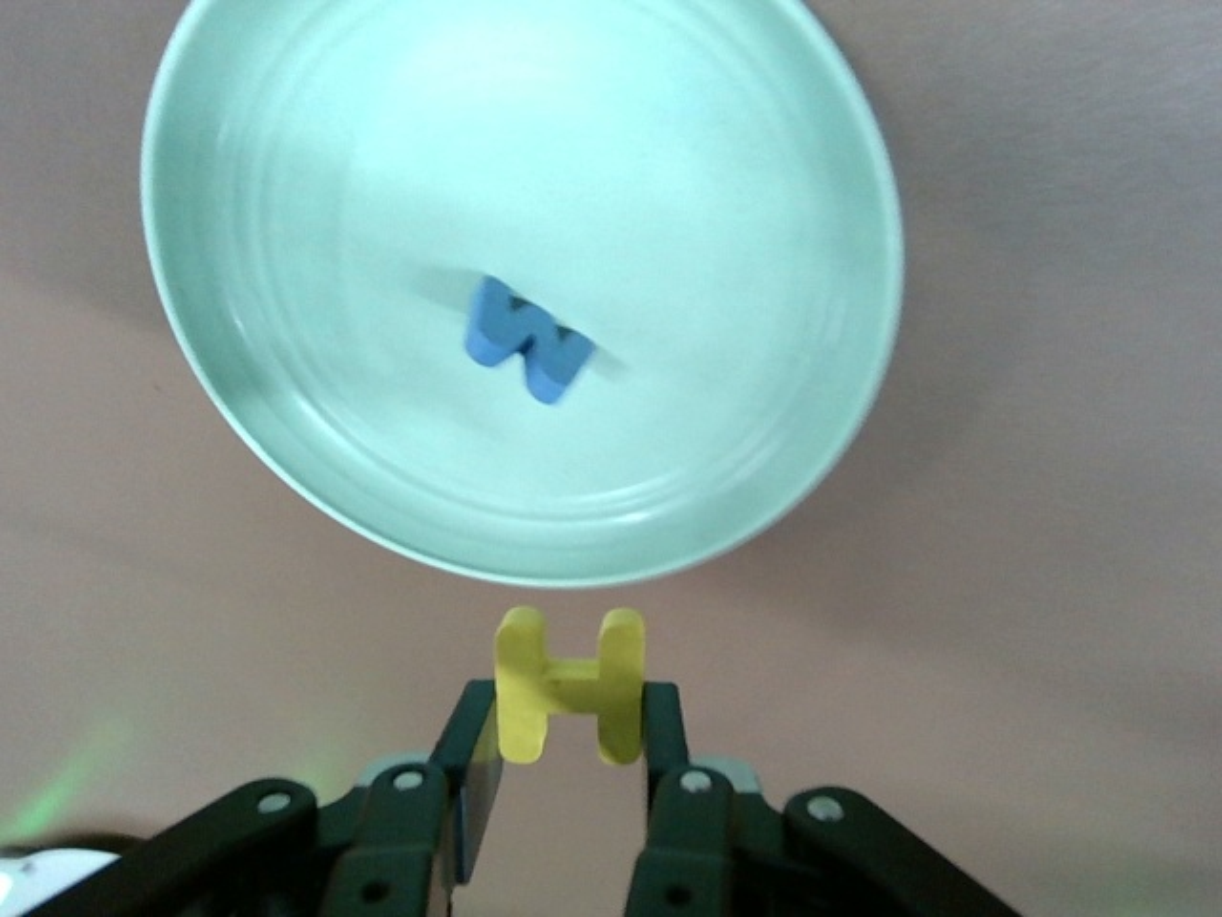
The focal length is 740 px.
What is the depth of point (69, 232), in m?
0.226
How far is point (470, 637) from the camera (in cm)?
32.3
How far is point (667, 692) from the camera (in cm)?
15.4
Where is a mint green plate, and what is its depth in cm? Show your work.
Pixel: (663, 167)
Edge pixels: (161, 293), (900, 293)
Size in the image = 900 - 161 = 739 px
Physical size: about 19.8 cm
Depth = focal length * physical size / size in the image = 740 * 19.8 / 739 = 19.8 cm
